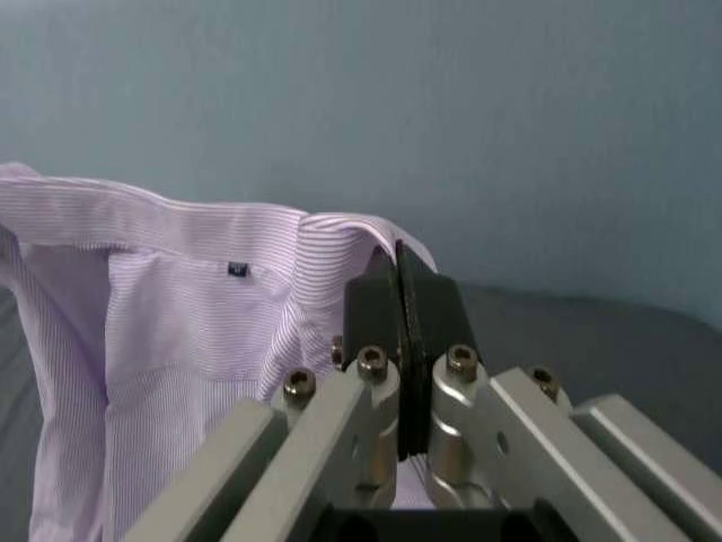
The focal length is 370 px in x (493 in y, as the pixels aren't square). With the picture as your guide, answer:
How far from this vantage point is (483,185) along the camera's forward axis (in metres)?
0.454

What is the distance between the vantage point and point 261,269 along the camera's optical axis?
24.2 cm

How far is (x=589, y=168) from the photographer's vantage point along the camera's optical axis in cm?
40.2

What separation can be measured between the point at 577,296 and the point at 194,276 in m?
0.486

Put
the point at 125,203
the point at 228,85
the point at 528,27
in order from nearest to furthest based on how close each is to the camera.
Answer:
the point at 125,203 < the point at 528,27 < the point at 228,85

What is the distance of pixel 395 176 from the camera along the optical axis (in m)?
0.487

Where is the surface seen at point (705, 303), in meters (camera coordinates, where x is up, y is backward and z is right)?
(-0.027, -0.444, 0.430)

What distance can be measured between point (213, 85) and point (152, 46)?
9.1 centimetres

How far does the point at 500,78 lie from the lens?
1.246 feet

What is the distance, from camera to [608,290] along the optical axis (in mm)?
482

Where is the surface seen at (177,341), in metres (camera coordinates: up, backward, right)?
(-0.037, -0.269, -0.132)

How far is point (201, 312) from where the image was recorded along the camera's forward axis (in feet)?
0.849

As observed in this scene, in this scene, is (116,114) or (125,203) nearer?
(125,203)

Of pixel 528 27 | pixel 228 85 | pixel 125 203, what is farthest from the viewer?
pixel 228 85

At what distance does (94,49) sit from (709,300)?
857 millimetres

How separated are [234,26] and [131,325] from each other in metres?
0.309

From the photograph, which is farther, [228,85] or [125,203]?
[228,85]

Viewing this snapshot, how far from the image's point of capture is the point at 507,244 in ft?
1.616

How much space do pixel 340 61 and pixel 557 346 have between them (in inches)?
14.61

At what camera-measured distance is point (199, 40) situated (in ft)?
1.523

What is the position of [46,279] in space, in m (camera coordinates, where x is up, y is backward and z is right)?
(-0.003, -0.241, -0.206)

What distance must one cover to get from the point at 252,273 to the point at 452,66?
0.278 meters

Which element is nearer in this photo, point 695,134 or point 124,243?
point 124,243
